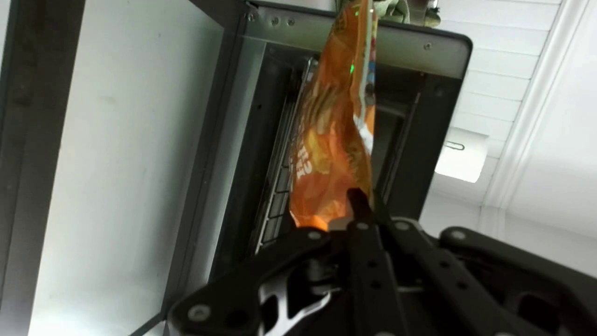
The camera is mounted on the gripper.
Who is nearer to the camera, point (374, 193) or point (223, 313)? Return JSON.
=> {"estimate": "point (223, 313)"}
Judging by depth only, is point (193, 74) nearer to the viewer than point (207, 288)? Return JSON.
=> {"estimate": false}
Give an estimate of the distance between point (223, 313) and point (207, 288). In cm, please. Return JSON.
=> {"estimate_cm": 1.2}
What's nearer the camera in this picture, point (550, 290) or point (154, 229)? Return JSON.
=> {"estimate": "point (550, 290)"}
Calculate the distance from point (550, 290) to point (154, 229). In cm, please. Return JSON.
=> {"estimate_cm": 23.4}
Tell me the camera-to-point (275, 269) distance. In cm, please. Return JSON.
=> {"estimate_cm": 10.1}
